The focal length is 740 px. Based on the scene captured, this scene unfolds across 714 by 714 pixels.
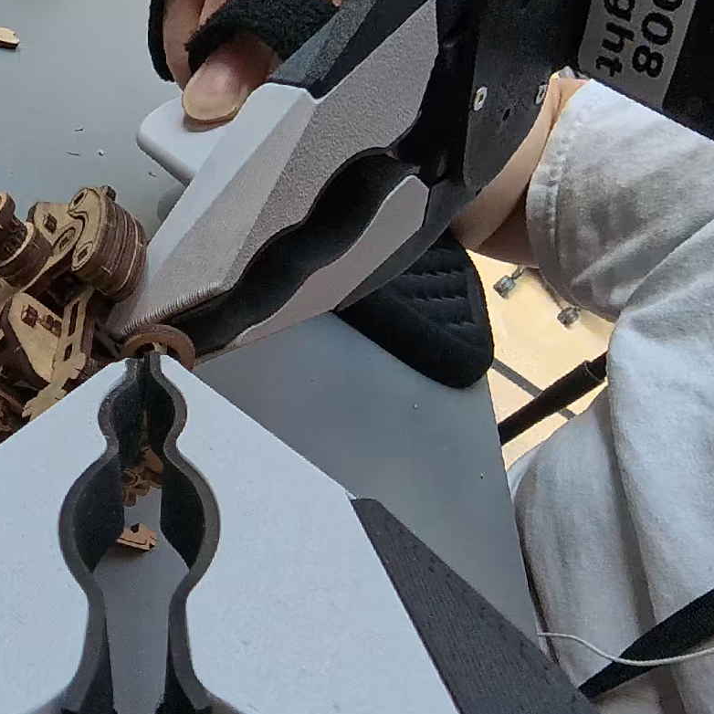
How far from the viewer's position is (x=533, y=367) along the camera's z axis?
2564 millimetres

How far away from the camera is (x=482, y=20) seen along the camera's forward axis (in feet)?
0.635

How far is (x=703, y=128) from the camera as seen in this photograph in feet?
0.733

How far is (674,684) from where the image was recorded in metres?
0.293

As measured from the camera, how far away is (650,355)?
0.367 meters

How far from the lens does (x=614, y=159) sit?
42.0 centimetres

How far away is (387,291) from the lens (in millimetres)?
350

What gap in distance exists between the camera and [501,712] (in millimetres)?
73
